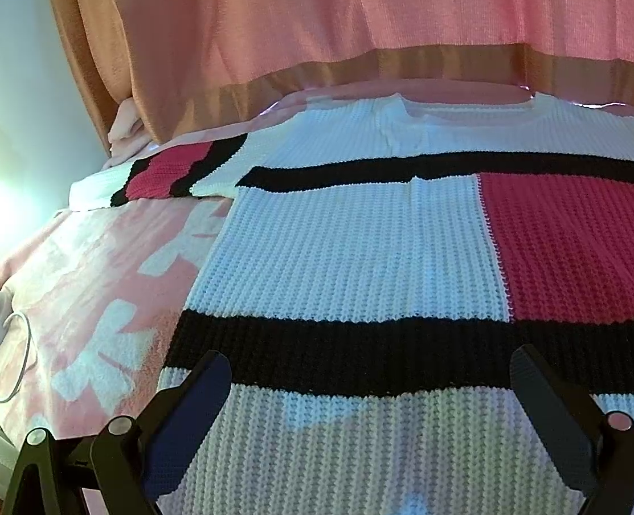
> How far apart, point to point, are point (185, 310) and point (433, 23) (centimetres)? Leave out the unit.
48.1
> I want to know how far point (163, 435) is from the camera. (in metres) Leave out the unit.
0.072
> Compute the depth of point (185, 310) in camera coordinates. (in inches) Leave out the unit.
10.3
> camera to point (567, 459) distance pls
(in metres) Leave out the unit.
0.058
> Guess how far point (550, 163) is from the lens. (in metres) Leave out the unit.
0.263
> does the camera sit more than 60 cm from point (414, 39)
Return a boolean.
false
